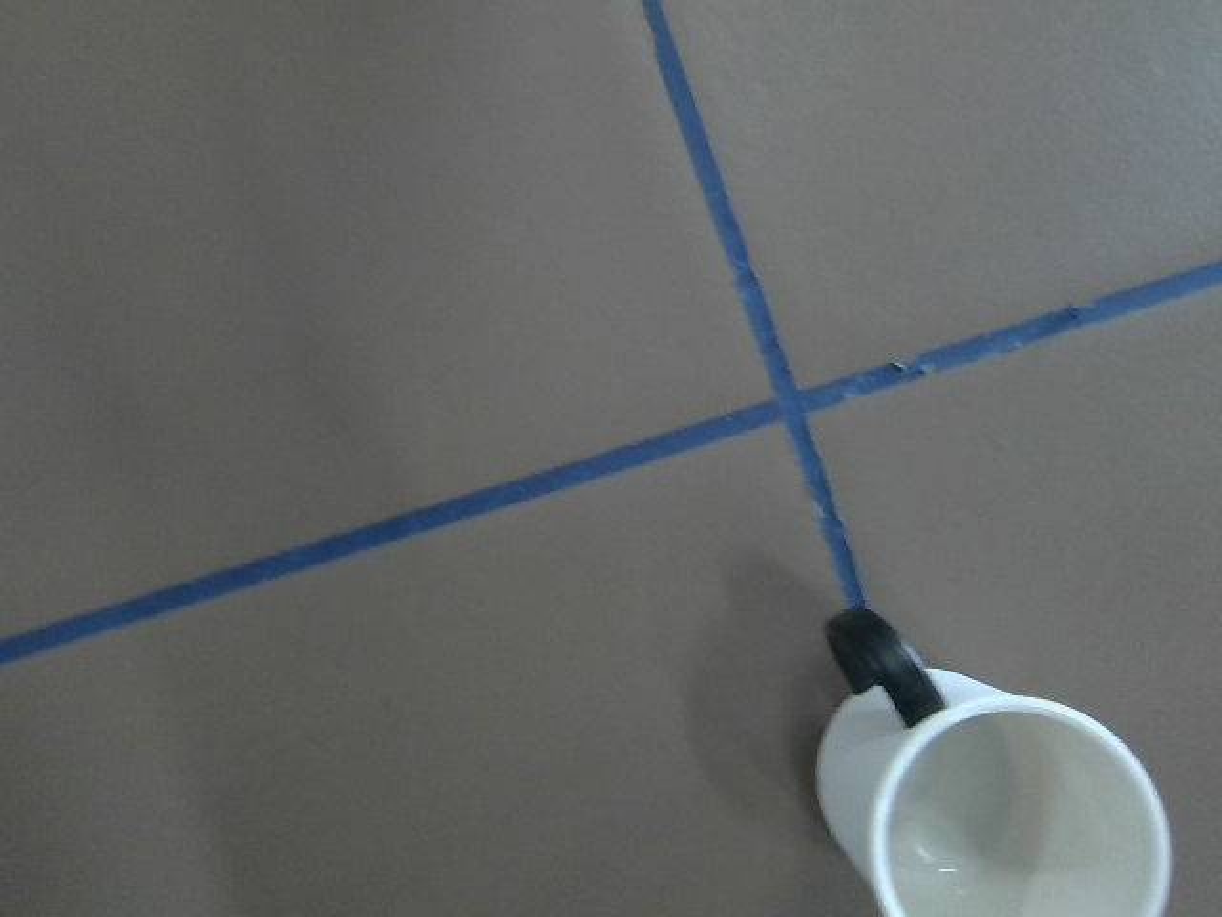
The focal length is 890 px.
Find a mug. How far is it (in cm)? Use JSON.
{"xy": [974, 797], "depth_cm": 36.2}
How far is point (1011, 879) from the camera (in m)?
0.356
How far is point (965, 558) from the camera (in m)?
0.368
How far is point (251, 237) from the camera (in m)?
0.371
